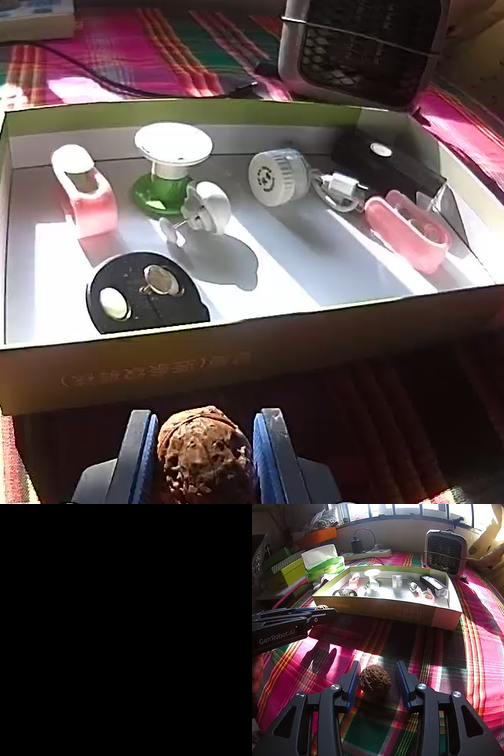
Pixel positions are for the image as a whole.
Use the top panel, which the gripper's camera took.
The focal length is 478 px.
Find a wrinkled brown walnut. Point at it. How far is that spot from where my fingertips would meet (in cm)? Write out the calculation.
Where the fingertips would meet: at (202, 426), depth ≈ 13.1 cm
Wrinkled brown walnut: at (204, 466), depth ≈ 10.1 cm
Forward = object depth - fingertip depth = 10.1 - 13.1 = -3.0 cm
Right of the fingertips ≈ 0.0 cm
Down from the fingertips ≈ 0.2 cm
Total distance = √(forward² + right² + down²) = √((-3.0)² + 0.0² + 0.2²) = 3.0 cm
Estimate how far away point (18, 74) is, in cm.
31.6
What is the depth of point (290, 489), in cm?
8.7
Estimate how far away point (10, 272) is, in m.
0.182
